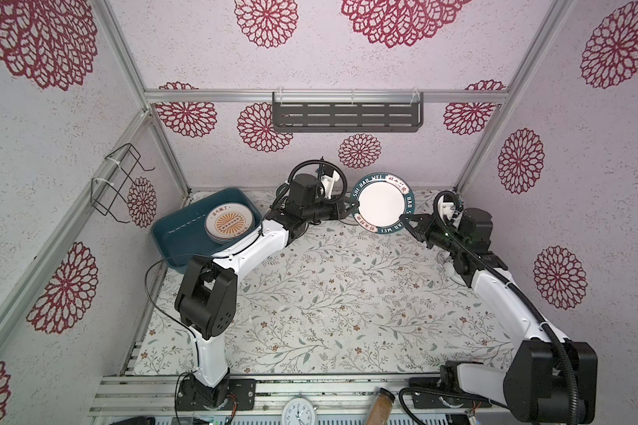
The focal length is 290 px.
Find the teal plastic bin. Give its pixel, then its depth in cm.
(202, 228), 105.2 cm
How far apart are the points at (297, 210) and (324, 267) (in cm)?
38.1
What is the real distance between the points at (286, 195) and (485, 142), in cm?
84.6
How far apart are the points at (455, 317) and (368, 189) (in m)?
0.481
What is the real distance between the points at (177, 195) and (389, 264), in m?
0.927
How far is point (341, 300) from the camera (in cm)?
92.7
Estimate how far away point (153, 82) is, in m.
0.933
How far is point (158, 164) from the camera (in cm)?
109.9
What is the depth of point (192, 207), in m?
1.087
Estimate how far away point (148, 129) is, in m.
1.022
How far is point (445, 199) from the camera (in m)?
0.763
